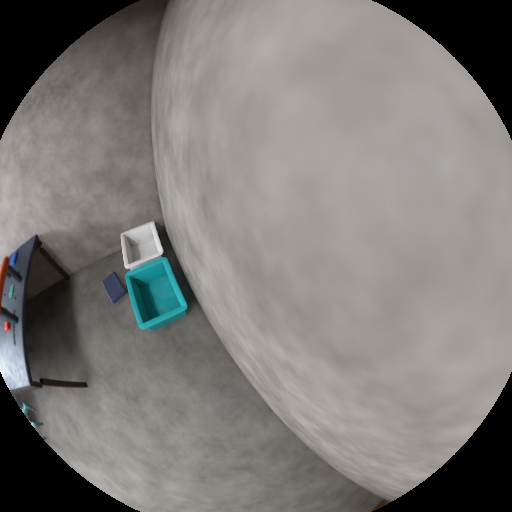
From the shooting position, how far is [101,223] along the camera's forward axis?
1.34m

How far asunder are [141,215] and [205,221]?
176.3 centimetres

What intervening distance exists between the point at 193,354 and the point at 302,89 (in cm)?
177.3

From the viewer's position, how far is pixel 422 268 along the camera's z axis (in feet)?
0.29

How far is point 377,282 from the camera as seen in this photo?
0.13m

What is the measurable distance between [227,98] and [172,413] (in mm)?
1976

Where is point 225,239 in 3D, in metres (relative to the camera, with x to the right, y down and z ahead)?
(-0.072, -0.039, 0.394)

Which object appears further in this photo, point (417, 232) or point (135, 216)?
point (135, 216)

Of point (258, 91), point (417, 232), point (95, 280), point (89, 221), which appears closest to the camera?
point (417, 232)

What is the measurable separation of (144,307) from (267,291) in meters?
1.70

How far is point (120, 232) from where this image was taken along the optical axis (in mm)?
1613

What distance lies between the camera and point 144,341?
4.173 feet

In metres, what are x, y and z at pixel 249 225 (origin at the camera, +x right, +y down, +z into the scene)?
(-0.011, -0.052, 0.283)

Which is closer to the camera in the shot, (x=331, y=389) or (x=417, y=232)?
(x=417, y=232)

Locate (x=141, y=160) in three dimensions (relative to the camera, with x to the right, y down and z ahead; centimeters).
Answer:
(-112.4, -93.8, 120.9)

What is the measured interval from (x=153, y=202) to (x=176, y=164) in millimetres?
1438

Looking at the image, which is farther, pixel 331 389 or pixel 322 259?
pixel 331 389

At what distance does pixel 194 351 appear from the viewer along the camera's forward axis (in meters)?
1.36

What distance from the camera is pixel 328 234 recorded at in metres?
0.16

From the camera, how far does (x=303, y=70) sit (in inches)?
3.49

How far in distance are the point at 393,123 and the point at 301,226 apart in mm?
146

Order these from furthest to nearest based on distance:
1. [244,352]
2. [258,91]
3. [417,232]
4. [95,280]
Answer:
[95,280], [244,352], [258,91], [417,232]

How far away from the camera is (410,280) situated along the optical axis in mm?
100
